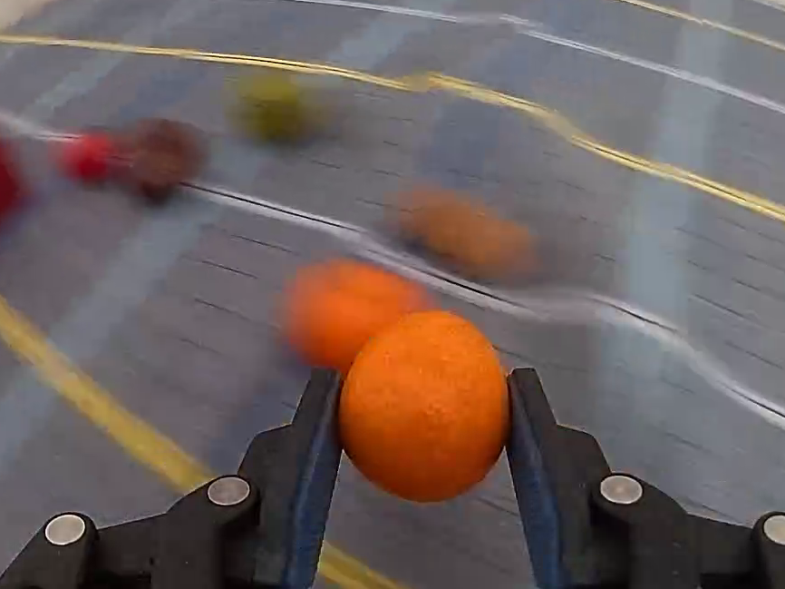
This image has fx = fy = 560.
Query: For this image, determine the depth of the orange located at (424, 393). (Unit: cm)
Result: 9.8 centimeters
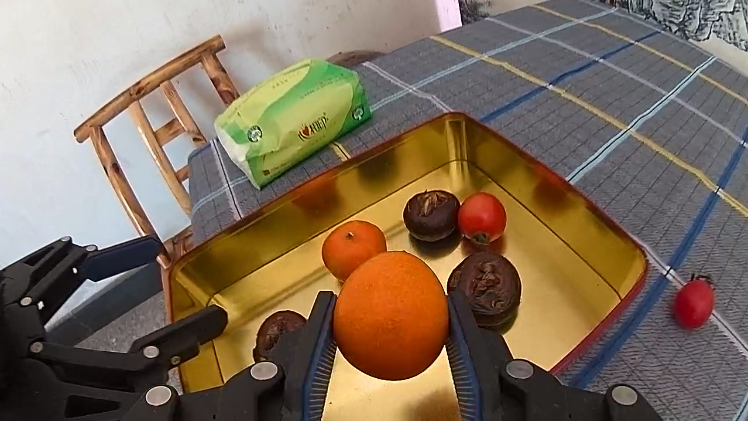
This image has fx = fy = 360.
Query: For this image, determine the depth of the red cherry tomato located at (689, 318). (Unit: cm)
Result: 14.6 centimeters
